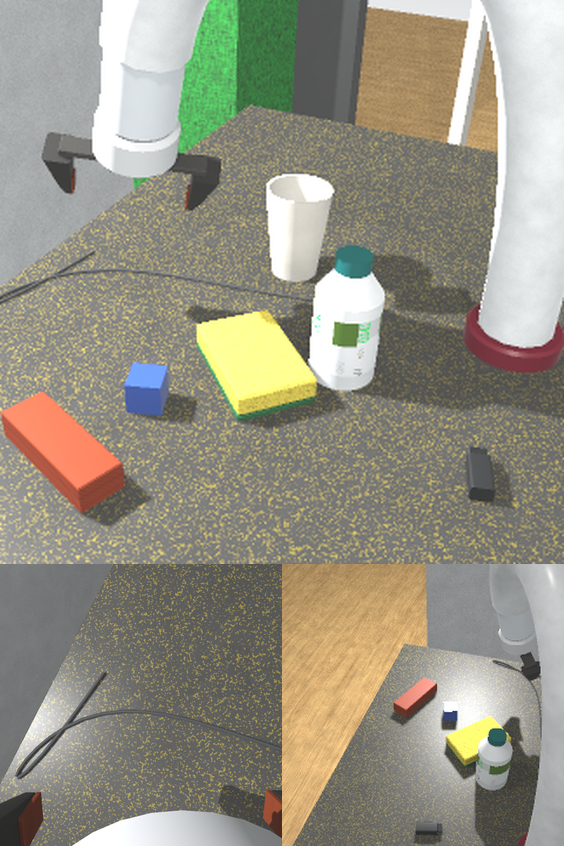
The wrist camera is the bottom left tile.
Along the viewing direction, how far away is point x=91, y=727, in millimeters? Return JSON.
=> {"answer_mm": 231}
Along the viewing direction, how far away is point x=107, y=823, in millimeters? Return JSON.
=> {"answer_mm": 220}
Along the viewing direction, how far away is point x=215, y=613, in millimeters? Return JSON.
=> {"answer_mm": 232}
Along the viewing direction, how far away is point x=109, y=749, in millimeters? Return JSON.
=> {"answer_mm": 227}
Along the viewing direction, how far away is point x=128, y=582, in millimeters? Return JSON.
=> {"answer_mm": 245}
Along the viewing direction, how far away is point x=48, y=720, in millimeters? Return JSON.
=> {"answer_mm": 237}
